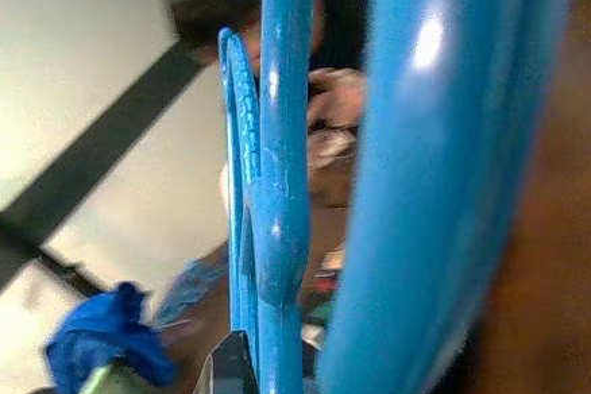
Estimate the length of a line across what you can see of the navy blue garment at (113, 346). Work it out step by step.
Actual size ≈ 13.2 cm
Endpoints: (53, 374), (151, 330)
Apparent size = √((151 - 53)² + (374 - 330)²) = 107 px
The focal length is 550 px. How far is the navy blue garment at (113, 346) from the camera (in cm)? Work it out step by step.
Depth = focal length · actual size / apparent size = 550 · 13.2 / 107 = 67.9 cm
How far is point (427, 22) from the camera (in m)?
0.04
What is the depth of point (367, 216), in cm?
4.7
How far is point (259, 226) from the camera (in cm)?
6.7
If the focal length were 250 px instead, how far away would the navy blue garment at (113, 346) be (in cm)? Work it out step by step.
Depth = focal length · actual size / apparent size = 250 · 13.2 / 107 = 30.8 cm
